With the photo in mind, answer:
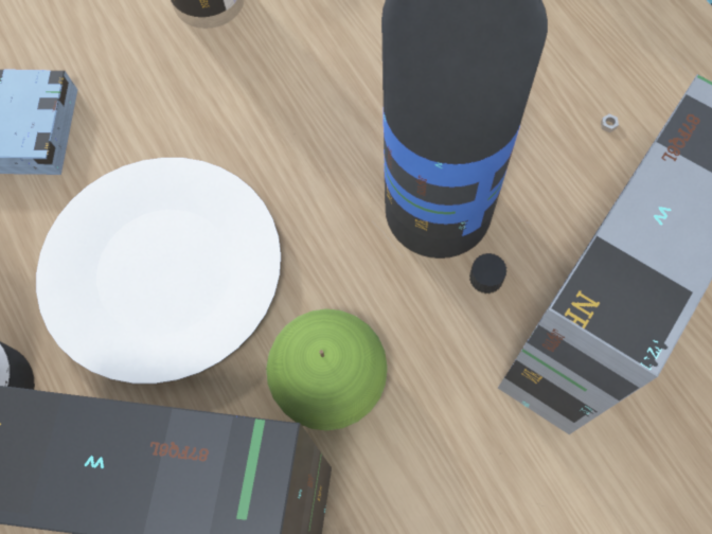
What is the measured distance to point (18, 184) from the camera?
2.076 feet

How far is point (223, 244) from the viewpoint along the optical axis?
1.973 ft

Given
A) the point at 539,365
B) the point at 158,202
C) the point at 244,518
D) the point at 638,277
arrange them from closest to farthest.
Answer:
1. the point at 244,518
2. the point at 638,277
3. the point at 539,365
4. the point at 158,202

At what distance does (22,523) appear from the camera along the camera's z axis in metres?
0.342

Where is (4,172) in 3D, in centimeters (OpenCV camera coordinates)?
(-28.8, -7.8, 63.3)

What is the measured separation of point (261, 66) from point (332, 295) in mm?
224

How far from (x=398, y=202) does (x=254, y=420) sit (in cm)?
23.0

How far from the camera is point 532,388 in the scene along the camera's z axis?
49.9 centimetres

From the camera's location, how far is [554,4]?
0.677 meters

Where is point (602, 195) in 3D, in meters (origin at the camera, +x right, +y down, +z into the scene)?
(0.204, -0.059, 0.607)

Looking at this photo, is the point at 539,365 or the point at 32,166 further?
the point at 32,166

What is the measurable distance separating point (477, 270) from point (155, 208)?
0.865 ft

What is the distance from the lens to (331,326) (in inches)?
19.71

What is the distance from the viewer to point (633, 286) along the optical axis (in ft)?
1.224

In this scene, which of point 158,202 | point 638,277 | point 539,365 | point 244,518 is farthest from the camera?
point 158,202

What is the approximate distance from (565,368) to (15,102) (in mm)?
486

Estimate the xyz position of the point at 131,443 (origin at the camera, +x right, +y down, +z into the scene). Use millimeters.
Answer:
(-103, 82, 352)

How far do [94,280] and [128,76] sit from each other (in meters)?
0.191

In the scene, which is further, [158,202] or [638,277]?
[158,202]

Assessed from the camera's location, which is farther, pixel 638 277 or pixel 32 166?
pixel 32 166

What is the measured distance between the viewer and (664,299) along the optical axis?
370mm

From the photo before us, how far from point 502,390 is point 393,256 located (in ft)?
0.444

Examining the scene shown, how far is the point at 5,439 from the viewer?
1.166 feet
